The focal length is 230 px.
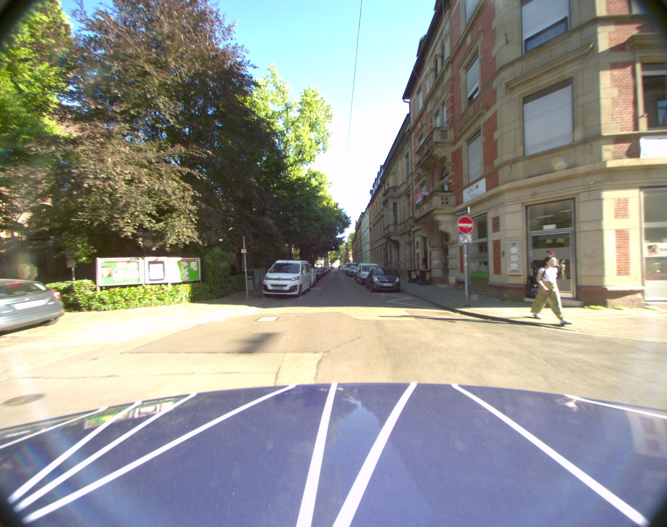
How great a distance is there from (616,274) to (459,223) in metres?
4.53

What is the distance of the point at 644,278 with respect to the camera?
6.89 m

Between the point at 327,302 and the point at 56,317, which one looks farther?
the point at 327,302

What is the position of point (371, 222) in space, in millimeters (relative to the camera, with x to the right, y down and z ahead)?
(6203, -7325, 39414)

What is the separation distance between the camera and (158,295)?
31.1ft

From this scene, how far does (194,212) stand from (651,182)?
51.0ft

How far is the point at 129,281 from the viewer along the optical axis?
917 centimetres

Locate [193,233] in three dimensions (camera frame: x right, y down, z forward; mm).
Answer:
(-6031, -1395, 9988)

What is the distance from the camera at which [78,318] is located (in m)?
8.29

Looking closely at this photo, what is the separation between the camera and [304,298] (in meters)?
12.6

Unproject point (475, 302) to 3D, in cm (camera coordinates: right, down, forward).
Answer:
(538, 138, 897)

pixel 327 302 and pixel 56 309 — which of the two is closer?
pixel 56 309

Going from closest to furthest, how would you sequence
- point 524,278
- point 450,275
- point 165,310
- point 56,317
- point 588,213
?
point 56,317, point 588,213, point 524,278, point 165,310, point 450,275

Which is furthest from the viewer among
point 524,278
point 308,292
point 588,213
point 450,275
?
point 308,292

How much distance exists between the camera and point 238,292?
13559 millimetres

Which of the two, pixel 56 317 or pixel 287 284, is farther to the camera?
pixel 287 284

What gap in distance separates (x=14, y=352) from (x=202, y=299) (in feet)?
17.8

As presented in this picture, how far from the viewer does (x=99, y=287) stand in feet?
29.0

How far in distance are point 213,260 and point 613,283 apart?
14538mm

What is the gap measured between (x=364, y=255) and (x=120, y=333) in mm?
46671

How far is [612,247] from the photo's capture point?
6853mm

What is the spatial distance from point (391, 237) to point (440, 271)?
882 centimetres

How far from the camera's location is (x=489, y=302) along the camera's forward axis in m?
8.82
